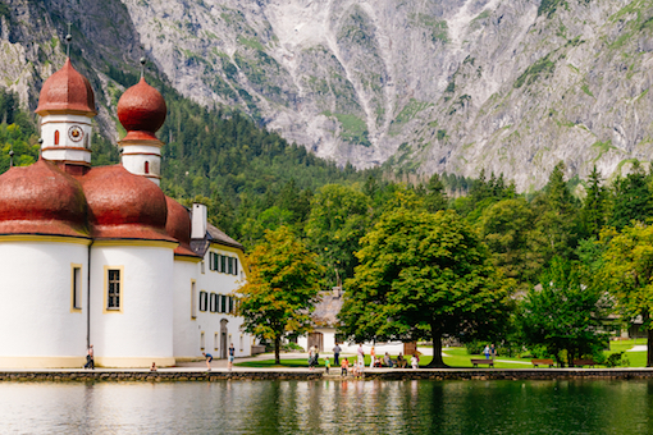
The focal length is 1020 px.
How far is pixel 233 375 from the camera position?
62871mm

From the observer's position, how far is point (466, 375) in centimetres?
6784

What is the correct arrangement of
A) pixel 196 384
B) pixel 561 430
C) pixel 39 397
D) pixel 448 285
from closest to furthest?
pixel 561 430 → pixel 39 397 → pixel 196 384 → pixel 448 285

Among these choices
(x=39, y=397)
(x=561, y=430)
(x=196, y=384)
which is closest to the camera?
(x=561, y=430)

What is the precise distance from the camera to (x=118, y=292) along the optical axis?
68.3 m

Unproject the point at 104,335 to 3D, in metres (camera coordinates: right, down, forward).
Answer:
(-14.88, 7.94, 67.47)

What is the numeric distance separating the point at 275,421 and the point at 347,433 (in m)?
4.11

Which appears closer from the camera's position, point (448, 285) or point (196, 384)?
point (196, 384)

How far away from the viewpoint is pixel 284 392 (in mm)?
53532

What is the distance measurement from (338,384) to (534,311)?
21.2 meters

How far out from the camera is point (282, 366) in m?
75.7

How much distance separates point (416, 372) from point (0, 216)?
29.3 metres

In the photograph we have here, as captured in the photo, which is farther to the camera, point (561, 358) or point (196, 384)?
point (561, 358)

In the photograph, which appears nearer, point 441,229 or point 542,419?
point 542,419

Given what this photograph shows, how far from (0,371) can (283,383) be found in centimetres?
1729

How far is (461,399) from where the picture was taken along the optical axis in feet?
163

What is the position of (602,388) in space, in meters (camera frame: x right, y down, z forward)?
(16.11, 10.00, 60.01)

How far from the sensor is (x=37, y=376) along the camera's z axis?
6085cm

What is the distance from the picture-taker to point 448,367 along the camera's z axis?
72371 millimetres

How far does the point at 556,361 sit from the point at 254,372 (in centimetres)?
2620

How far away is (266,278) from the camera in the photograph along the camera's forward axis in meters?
76.2

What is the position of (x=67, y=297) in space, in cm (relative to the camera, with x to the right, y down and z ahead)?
(-1693, 522, 6570)

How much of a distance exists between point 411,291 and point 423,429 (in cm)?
3331
